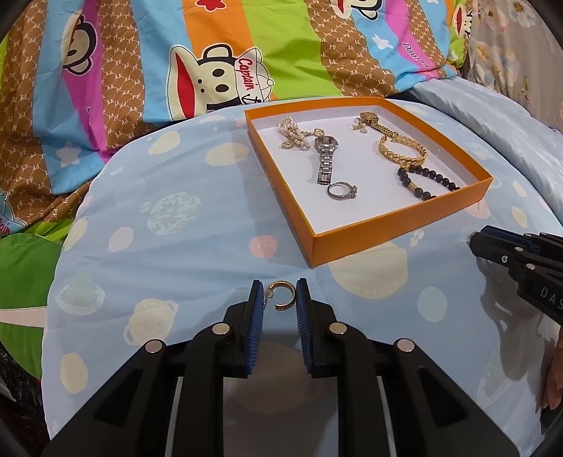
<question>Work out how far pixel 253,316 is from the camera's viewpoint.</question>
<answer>~9 centimeters</answer>
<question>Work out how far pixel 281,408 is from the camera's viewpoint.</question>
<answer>~8 centimeters</answer>
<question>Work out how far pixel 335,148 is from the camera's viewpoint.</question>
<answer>~22 centimeters</answer>
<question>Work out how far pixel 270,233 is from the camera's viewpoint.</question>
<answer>~16 centimeters</answer>
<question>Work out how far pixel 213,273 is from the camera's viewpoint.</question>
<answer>~14 centimeters</answer>
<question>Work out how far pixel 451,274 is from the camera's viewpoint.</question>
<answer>~12 centimeters</answer>
